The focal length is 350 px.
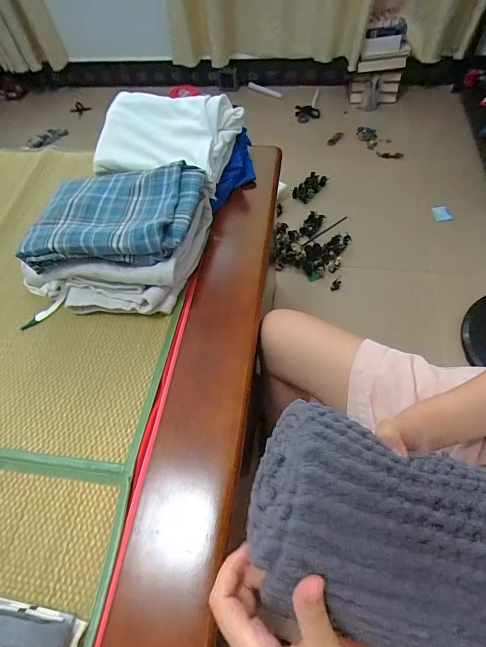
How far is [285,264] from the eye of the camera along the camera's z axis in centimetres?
118.9

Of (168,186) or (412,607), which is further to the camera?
(168,186)

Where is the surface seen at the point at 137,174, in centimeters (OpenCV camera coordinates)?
(-18.7, -26.6, 62.7)

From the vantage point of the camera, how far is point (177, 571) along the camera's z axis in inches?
16.07

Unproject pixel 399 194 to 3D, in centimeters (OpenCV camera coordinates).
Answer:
(68.6, -56.7, 154.4)

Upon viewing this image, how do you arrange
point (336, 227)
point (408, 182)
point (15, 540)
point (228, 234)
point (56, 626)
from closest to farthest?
point (56, 626) < point (15, 540) < point (228, 234) < point (336, 227) < point (408, 182)

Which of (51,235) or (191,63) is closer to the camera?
(51,235)

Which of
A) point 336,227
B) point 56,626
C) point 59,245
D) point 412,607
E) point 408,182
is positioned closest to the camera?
point 412,607

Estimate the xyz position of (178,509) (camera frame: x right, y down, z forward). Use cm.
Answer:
(-8.1, 23.4, 44.2)

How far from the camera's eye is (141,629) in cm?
37.9

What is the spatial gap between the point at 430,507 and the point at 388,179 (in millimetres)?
1556

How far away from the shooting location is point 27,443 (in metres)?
0.53

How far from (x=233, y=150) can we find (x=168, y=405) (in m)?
0.52

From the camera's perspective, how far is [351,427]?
0.833 feet

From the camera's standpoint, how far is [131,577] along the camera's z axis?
402mm

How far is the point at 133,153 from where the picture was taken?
651 millimetres

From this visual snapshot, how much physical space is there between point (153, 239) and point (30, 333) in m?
0.30

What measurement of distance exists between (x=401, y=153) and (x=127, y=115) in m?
1.25

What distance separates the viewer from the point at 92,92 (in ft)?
5.38

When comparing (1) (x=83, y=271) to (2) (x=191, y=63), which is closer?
(1) (x=83, y=271)

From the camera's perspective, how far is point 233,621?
0.22m

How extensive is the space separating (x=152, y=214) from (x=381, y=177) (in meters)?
1.24

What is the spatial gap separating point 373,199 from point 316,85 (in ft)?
2.05
